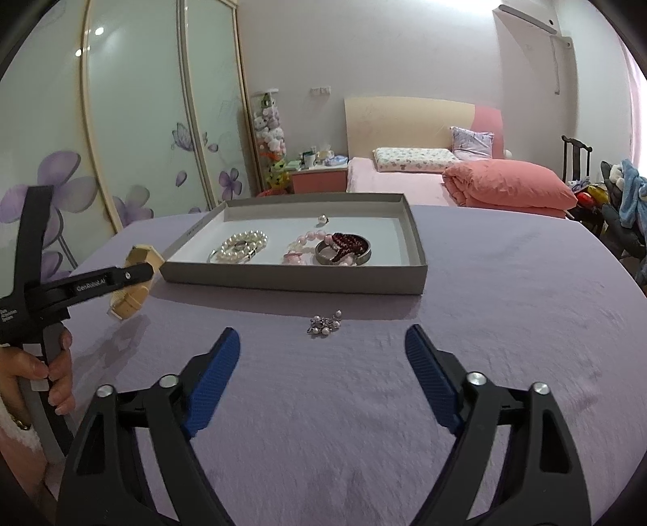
Can you see whether the spot at 178,231 or the purple cloth at pixel 506,324 is farther from the camera?
The spot at 178,231.

hey which is further back, the spot at 260,324 or the spot at 138,206
The spot at 138,206.

Would the tray at pixel 299,279 be farther from the viewpoint than the spot at 505,394?
Yes.

If I'm looking through this camera, how far away is the small pearl brooch at pixel 326,323?
Approximately 21.4 centimeters.

How far back from the lens is the spot at 525,225?
Approximately 33.0 centimeters.

